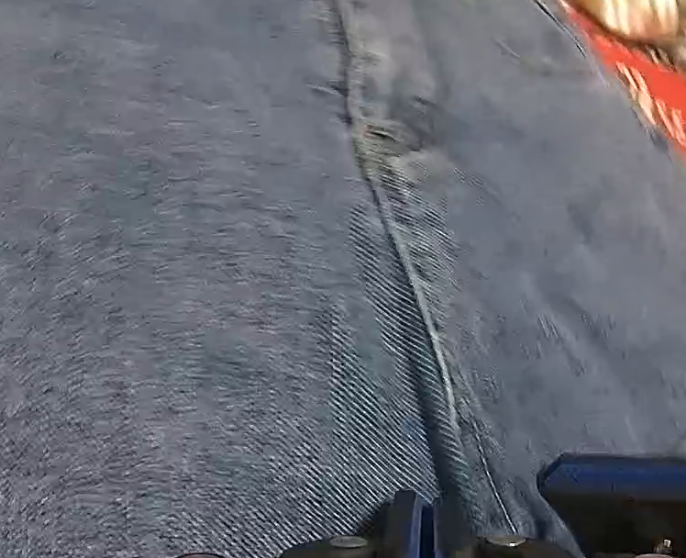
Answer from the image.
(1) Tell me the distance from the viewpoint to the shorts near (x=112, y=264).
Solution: 16.3cm.
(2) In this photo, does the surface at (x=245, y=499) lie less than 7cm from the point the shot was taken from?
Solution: No.
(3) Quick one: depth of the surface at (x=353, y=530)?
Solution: 15.4cm.
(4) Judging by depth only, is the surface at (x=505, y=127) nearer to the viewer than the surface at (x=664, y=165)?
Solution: Yes.
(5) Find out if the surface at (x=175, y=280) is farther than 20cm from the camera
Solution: No.
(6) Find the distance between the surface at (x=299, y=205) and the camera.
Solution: 19.6cm.
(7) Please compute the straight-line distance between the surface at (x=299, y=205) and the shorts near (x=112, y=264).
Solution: 5.8cm.
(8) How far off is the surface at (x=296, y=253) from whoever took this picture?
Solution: 18.8cm.
